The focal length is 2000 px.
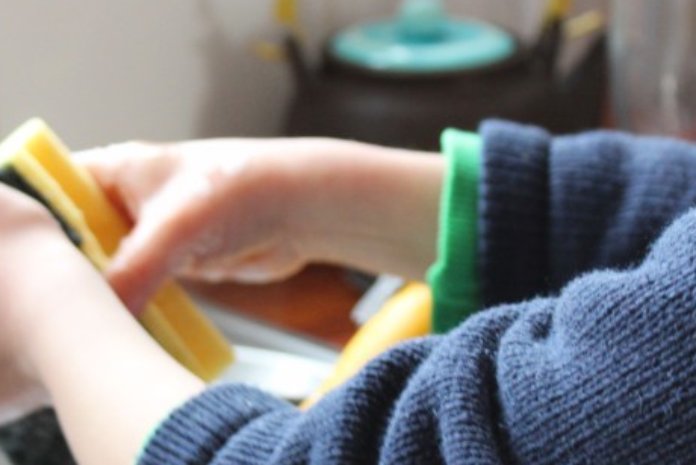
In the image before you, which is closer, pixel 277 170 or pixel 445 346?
pixel 445 346

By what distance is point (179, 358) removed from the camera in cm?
90

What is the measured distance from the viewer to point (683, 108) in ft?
4.66

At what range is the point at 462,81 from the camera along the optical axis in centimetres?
130

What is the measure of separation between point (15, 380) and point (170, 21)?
1.66 feet

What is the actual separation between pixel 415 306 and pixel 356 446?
1.07 feet

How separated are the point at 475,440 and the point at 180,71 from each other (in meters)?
0.73

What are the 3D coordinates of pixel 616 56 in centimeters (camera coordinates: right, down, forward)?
(19, -13, 143)

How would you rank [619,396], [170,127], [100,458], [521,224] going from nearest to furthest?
[619,396] < [100,458] < [521,224] < [170,127]

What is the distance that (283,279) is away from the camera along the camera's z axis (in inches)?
50.7

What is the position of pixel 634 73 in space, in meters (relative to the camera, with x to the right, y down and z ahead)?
(0.20, -0.11, 1.43)

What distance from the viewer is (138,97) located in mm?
1290

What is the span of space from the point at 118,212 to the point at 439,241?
0.15 meters

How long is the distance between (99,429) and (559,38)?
0.70 metres

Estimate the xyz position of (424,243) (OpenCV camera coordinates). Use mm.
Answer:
(37, 5, 962)

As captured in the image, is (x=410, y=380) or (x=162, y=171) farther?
(x=162, y=171)

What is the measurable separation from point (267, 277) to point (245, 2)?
403 mm

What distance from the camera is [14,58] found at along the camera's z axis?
1.21 m

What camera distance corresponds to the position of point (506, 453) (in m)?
0.63

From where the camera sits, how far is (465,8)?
151cm

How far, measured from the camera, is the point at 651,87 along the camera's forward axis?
142 centimetres

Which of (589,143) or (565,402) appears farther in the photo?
(589,143)

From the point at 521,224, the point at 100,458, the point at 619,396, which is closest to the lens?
the point at 619,396
